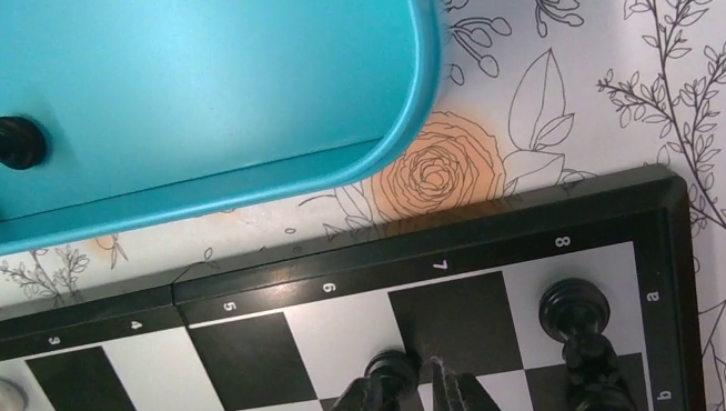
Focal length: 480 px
> Pick the nearer of the surface at (227, 174) and the surface at (624, 306).
surface at (624, 306)
> For this image, determine the depth of the surface at (457, 159). Answer in millimeters.
131
> Which one is more in the foreground, the surface at (688, 109) or the surface at (181, 158)?
surface at (688, 109)
> How far away does the surface at (254, 166) sit from the point where this was shot in millimeters?
143
> What's the 3D distance the surface at (254, 166) to the surface at (457, 159) in millimeters?
59
> Determine the distance from the surface at (624, 306) to the surface at (260, 391). Answer in millimeters.
111
